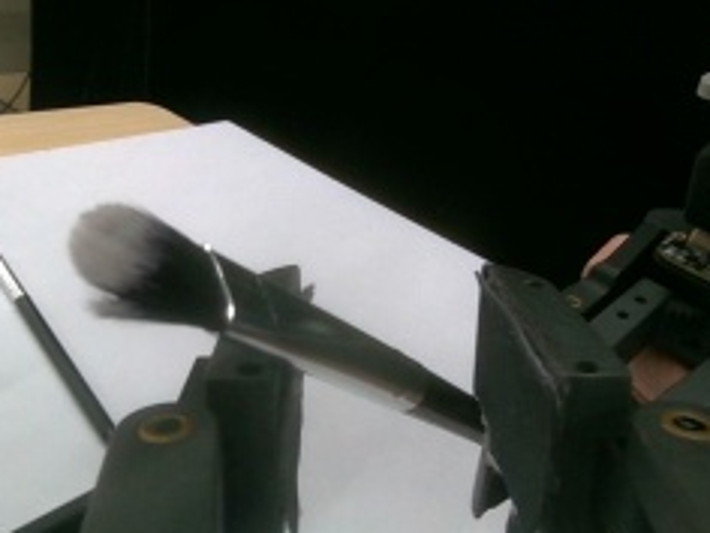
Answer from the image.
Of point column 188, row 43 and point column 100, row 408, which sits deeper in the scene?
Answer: point column 188, row 43
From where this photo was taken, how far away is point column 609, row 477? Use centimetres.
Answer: roughly 7.4 cm
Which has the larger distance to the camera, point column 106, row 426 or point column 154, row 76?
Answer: point column 154, row 76
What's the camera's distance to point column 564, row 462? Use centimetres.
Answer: roughly 7.5 cm
